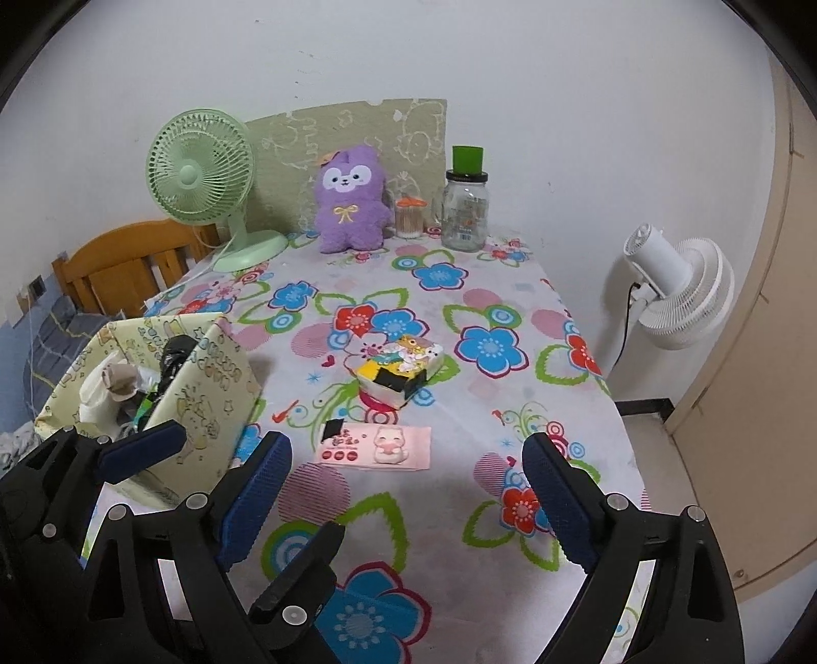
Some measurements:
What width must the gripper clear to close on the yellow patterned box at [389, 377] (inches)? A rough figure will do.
about 2 in

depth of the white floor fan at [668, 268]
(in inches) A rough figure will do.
about 18 in

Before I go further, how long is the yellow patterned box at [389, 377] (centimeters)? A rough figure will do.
about 8 cm

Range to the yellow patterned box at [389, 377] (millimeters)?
about 276 mm

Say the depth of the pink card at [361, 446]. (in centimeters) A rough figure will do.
about 24 cm

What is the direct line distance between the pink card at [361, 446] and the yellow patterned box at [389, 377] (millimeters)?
about 67 mm

